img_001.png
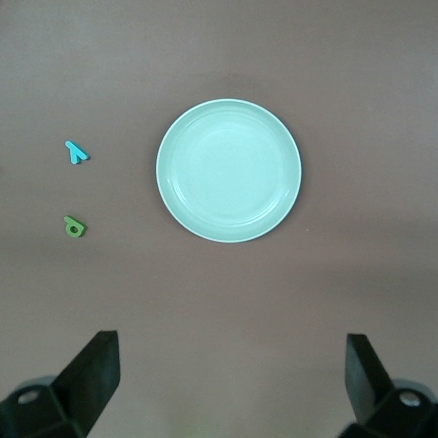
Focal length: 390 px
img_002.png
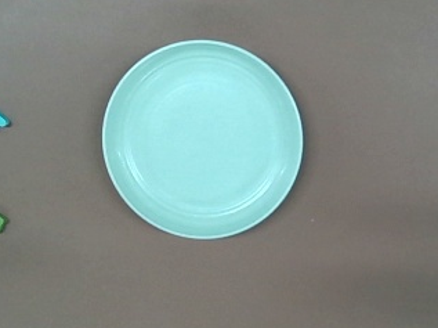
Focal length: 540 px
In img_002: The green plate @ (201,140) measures 20 cm across.
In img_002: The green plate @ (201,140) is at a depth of 55 cm.
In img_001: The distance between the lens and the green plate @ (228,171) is 55 cm.
